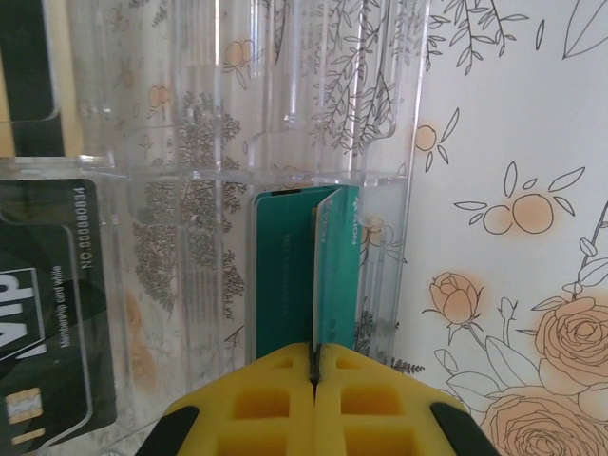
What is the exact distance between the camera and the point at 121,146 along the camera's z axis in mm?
197

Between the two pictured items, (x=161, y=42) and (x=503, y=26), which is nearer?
(x=503, y=26)

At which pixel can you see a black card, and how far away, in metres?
(47, 286), 0.118 metres

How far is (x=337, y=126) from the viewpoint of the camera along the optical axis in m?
0.145

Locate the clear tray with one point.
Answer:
[389, 142]

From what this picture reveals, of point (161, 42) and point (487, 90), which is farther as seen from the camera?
point (161, 42)

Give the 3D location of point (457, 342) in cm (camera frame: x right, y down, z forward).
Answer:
(5.5, 4.2, 13.6)

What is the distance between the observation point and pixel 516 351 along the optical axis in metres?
0.125

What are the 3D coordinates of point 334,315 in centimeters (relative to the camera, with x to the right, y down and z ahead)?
(1.0, 3.2, 13.5)

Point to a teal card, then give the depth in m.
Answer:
(286, 275), 0.116 m

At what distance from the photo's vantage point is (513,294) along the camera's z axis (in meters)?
0.123

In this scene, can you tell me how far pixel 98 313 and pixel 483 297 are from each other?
0.441 feet

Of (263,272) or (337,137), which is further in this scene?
(337,137)

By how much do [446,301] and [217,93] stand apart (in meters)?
0.136

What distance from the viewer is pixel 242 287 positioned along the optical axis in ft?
0.615

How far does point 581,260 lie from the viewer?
4.37 inches

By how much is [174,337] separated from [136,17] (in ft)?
0.598

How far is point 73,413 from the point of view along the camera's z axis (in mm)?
130

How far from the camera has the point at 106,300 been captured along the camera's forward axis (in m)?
0.129

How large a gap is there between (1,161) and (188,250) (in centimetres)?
10.6
